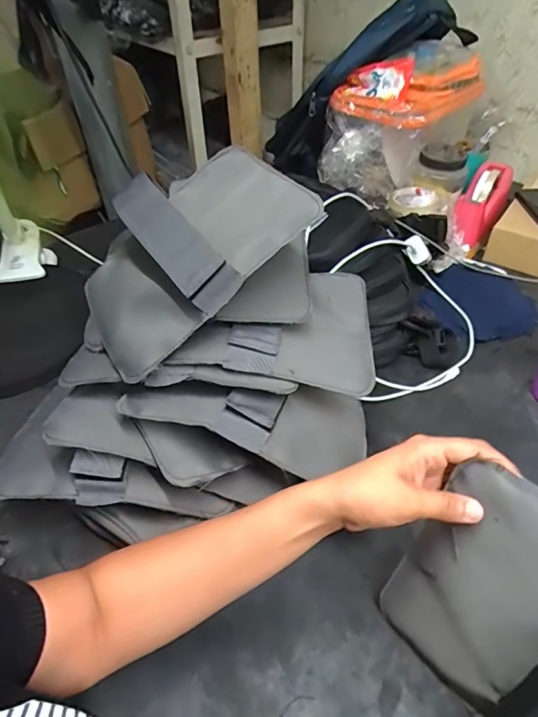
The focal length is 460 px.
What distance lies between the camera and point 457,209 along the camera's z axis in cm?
81.1

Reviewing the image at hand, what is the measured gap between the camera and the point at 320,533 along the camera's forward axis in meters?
0.35

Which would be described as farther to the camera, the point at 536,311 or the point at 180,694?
the point at 536,311

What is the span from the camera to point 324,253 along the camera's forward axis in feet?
2.08

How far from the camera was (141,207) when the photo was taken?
483mm

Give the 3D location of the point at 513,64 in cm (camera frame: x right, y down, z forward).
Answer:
(54.9, -66.1, 103.1)

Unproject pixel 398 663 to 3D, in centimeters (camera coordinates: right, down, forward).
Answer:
(11.5, 27.3, 40.9)

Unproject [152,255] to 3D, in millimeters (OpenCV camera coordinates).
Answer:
(-117, -103, 459)

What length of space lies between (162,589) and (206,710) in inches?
5.50

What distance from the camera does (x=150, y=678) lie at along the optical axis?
0.40m

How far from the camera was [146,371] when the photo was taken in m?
0.45

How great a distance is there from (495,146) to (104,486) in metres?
1.10

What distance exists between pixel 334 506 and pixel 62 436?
27.6 centimetres

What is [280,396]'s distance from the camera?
1.515 ft

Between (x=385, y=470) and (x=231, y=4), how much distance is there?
45.48 inches

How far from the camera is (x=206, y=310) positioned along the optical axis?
0.45 meters

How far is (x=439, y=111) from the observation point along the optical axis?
0.83m

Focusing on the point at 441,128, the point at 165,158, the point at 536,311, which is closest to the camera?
the point at 536,311

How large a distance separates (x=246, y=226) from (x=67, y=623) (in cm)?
36.2

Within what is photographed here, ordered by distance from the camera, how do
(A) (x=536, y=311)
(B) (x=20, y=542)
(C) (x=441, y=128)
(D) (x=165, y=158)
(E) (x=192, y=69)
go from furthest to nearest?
(D) (x=165, y=158)
(E) (x=192, y=69)
(C) (x=441, y=128)
(A) (x=536, y=311)
(B) (x=20, y=542)

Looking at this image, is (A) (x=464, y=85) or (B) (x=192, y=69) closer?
(A) (x=464, y=85)

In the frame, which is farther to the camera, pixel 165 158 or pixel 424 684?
pixel 165 158

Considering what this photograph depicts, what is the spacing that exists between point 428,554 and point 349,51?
90.2 cm
